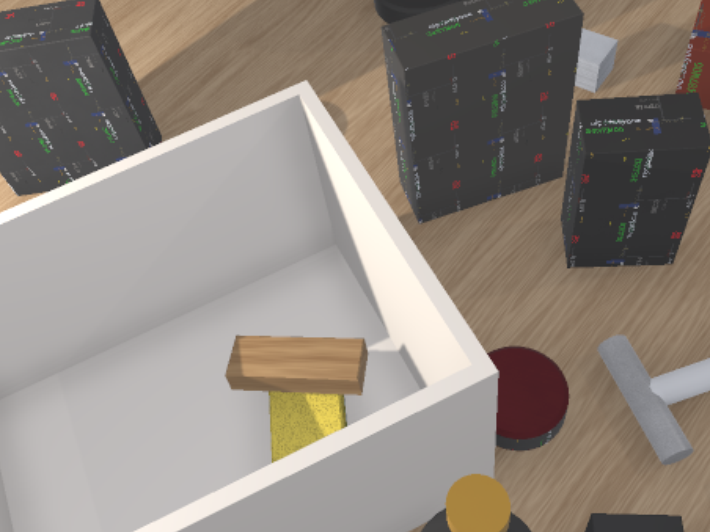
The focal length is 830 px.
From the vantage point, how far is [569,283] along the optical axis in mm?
800

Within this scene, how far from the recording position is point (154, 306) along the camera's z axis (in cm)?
79.8

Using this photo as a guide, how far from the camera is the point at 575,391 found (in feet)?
2.429

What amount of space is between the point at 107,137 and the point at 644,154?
1.773 ft

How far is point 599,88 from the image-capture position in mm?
929

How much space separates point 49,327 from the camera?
2.468 feet

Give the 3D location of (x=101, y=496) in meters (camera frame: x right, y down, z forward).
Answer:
(-0.225, 0.204, 0.735)

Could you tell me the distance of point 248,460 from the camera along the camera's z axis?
2.419 ft

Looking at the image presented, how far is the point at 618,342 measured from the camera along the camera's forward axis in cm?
73.2

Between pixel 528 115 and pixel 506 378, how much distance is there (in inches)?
9.58

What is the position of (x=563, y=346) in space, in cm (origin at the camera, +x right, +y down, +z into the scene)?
(18.8, 7.2, 76.5)

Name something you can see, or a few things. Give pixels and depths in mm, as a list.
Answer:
- block (594,60): 895 mm

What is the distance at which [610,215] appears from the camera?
73.6cm

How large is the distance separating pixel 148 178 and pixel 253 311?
0.668 feet
